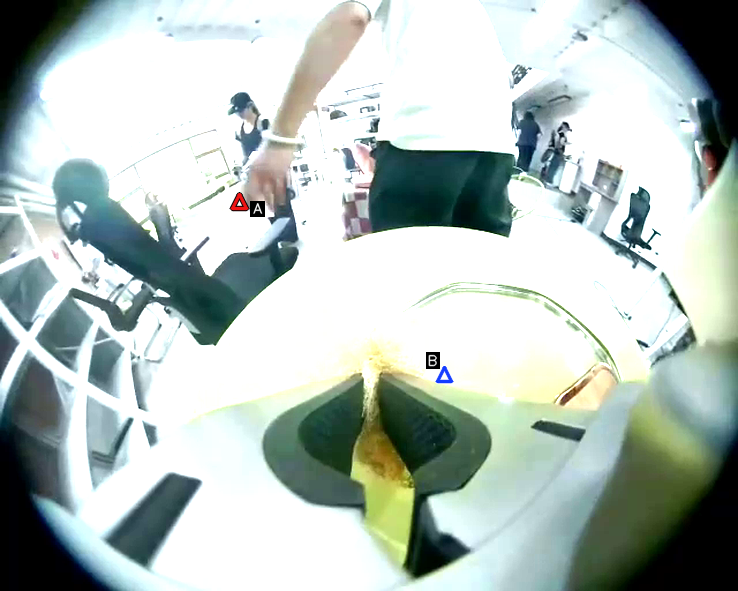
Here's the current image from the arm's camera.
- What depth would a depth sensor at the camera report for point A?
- about 115.7cm
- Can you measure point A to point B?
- about 174.5cm
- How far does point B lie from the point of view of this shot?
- about 13.5cm
